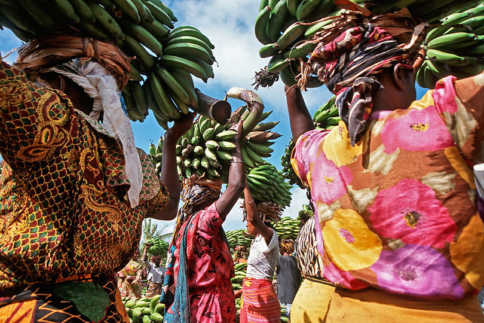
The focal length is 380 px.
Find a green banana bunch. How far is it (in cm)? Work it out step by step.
Position in the image: (178, 73)
Edge pixels: (160, 125), (196, 29)
Span in pixels = sqrt((196 - 160)^2 + (125 - 29)^2) = 103 px
True span ≈ 35.4 cm
Distance from the camera = focal length * true span / span in pixels = 380 * 35.4 / 103 = 130.6 cm
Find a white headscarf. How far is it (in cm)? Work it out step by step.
Position in the image: (112, 113)
Edge pixels: (78, 58), (137, 204)
Span in pixels = sqrt((137 - 78)^2 + (204 - 58)^2) = 157 px
True span ≈ 41.8 cm
Distance from the camera = focal length * true span / span in pixels = 380 * 41.8 / 157 = 101.2 cm
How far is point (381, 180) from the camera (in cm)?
84.1
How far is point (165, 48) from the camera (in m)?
1.309
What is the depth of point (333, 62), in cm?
101.1
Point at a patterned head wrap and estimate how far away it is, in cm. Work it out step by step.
Position in the image: (356, 70)
Edge pixels: (351, 145), (368, 23)
Span in pixels = sqrt((368 - 351)^2 + (145 - 23)^2) = 123 px
True span ≈ 30.2 cm
Distance from the camera = focal length * true span / span in pixels = 380 * 30.2 / 123 = 93.3 cm
